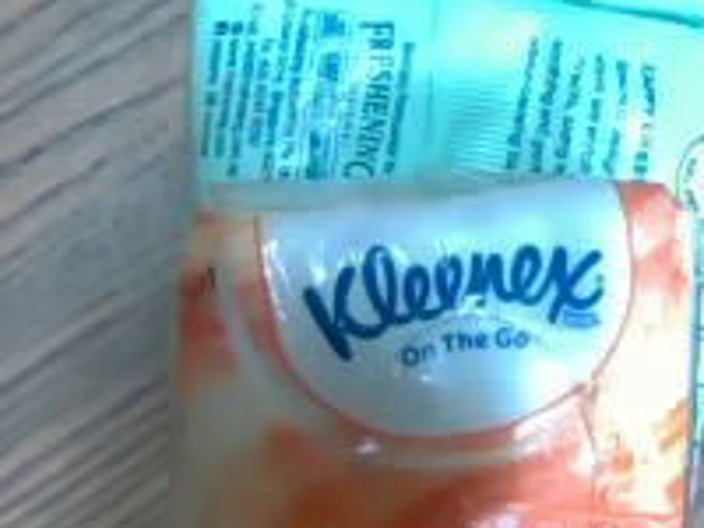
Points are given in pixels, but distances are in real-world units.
Judging from the image, how far is pixel (540, 47) from pixel (434, 462)? -> 5.6 cm
Is the camera more than 20 cm away from pixel (522, 8)? -> No
How far are pixel (522, 8) and pixel (445, 22) from each other? -> 1.0 cm
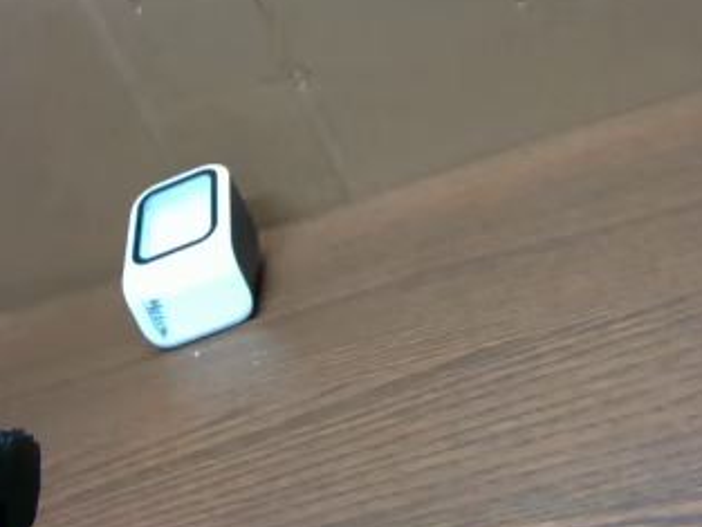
Judging from the image, how far is pixel (454, 234) from pixel (481, 496)? -> 24.1 cm
Is the camera more than 50 cm away from pixel (694, 525)? -> No
How far are pixel (687, 478) and pixel (88, 519) from each other? -> 32.1 cm
